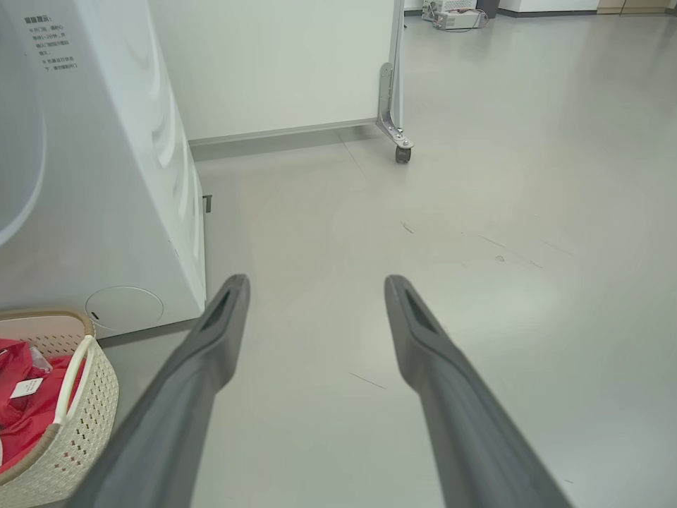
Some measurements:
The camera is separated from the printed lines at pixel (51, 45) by 294 millimeters.
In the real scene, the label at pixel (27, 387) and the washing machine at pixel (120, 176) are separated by 287 millimeters, point to point.
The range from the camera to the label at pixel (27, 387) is 370 millimeters.
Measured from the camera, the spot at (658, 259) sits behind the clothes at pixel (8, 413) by 381 millimeters.
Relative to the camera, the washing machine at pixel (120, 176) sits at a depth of 382 millimeters.
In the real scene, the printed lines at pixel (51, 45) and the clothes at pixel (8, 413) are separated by 414 millimeters, point to point.
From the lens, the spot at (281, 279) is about 690 millimeters away.
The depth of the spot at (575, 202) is 902 millimeters.
